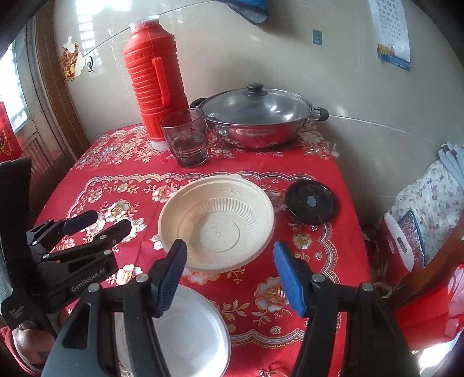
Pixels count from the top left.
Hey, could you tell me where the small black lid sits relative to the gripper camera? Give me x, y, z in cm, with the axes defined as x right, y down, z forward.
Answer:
(12.2, 1.0, 25.4)
